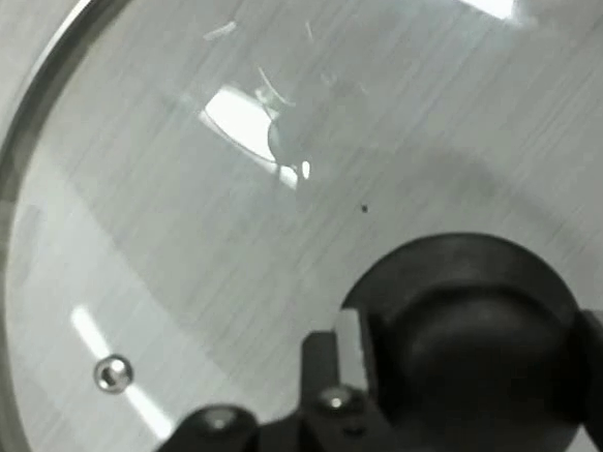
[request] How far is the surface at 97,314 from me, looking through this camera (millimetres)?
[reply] 305 millimetres
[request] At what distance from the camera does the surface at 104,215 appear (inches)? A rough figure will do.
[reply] 12 inches
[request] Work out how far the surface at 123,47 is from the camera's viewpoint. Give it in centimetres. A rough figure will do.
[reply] 28 centimetres
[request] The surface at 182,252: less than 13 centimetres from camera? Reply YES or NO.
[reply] NO
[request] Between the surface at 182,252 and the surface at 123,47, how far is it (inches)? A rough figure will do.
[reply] 3 inches
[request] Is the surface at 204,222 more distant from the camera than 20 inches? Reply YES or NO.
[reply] NO
